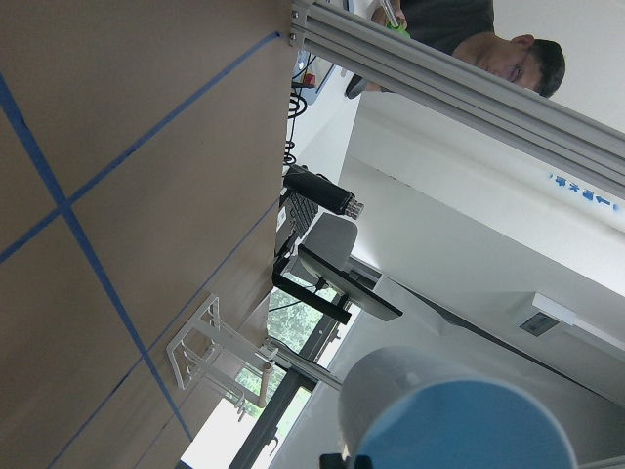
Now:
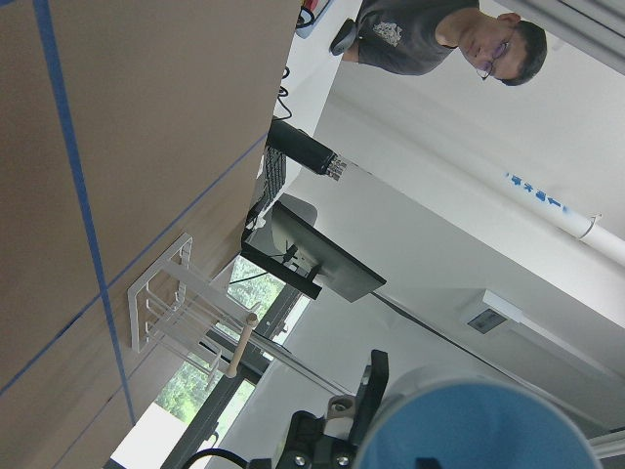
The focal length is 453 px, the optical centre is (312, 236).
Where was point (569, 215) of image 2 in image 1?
[620, 213]
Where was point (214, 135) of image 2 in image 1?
[224, 221]
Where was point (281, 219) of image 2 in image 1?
[306, 258]
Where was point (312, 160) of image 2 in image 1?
[330, 203]
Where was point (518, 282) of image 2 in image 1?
[568, 285]
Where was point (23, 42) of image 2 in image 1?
[60, 238]
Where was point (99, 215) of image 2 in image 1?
[132, 309]
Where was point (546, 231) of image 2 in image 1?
[597, 230]
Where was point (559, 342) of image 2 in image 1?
[617, 344]
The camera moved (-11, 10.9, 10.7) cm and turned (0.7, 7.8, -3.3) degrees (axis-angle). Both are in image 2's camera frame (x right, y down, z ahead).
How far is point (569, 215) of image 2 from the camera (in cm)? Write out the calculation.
In image 1: (620, 213)
Lens distortion: small
Corrected for the turn = (620, 213) rotated by (-0.7, -7.8, 3.3) degrees = (538, 235)
Parallax in x = 538 - 569 = -31 px
Pixels from centre = 538 - 312 = 226 px
Depth = (focal length * move right - pixels from centre * move ahead) / parallax = (453 * (-11) - 226 * 10.7) / (-31) = (-4983 - 2418.2) / (-31) = -7401.2 / (-31) = 238.7 cm
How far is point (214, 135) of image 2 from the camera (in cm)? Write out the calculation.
In image 1: (224, 221)
Lens distortion: small
Corrected for the turn = (224, 221) rotated by (-0.7, -7.8, 3.3) degrees = (159, 219)
Parallax in y = 219 - 135 = 84 px
Pixels from centre = 219 - 236 = -17 px
Depth = (focal length * move down - pixels from centre * move ahead) / parallax = (453 * 10.9 - (-17) * 10.7) / 84 = (4937.7 - (-181.9)) / 84 = 5119.6 / 84 = 60.9 cm
